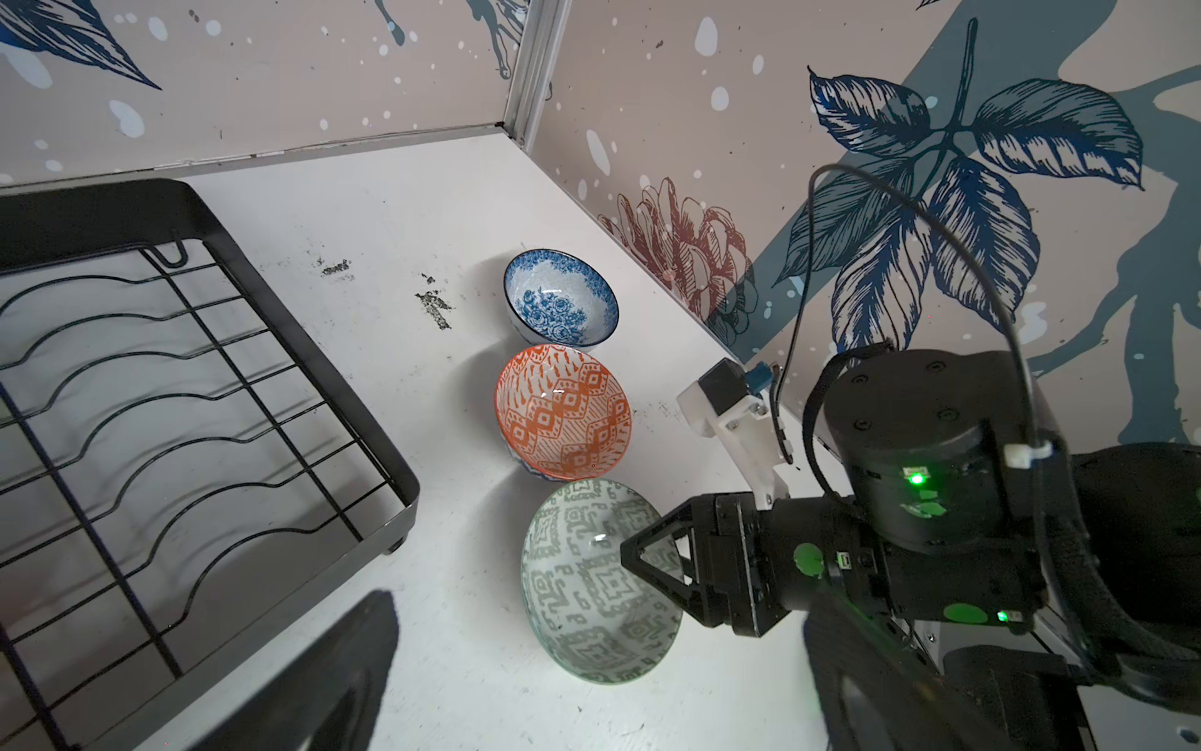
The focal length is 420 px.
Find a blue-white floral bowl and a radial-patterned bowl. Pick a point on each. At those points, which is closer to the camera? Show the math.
Blue-white floral bowl: pixel (560, 298), depth ≈ 46.7 cm
Radial-patterned bowl: pixel (565, 420), depth ≈ 38.5 cm
Comparison: 38.5 < 46.7
Closer to the camera: radial-patterned bowl
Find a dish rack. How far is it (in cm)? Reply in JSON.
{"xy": [206, 480], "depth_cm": 25.0}
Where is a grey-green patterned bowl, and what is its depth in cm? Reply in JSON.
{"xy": [607, 624], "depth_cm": 30.7}
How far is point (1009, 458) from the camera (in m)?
0.147
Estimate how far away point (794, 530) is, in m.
0.228
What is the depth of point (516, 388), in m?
0.366
